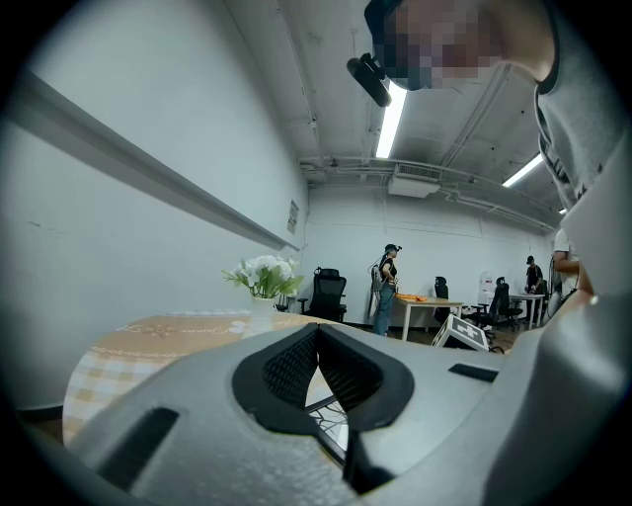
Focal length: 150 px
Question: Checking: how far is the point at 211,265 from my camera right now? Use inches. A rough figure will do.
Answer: I'd say 49 inches.

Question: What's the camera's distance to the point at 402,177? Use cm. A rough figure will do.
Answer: About 250 centimeters from the camera.

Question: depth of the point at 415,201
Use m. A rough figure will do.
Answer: That's 3.01 meters.

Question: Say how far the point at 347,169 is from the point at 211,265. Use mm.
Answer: Best guess: 3052 millimeters.

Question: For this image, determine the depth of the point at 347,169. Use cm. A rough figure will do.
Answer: The camera is 295 centimeters from the point at 347,169.

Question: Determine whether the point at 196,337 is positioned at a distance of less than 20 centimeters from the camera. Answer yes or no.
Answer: No.

